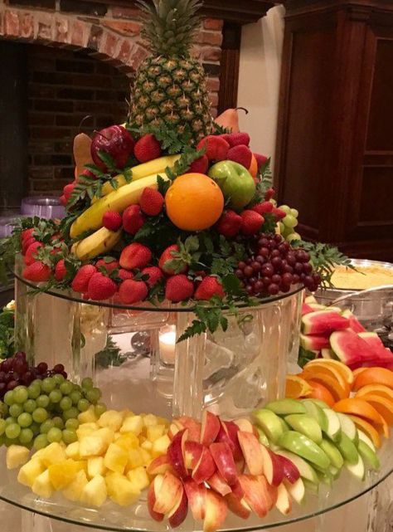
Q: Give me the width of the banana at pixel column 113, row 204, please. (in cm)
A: 3.1 centimetres
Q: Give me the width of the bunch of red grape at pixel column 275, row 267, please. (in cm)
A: 11.2 centimetres
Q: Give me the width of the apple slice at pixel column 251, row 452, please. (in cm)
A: 2.4 centimetres
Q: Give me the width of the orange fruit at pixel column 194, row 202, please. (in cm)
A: 7.8 centimetres
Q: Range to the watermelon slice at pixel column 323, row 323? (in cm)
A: 175.5 centimetres
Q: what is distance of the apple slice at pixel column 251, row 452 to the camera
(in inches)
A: 51.4 inches
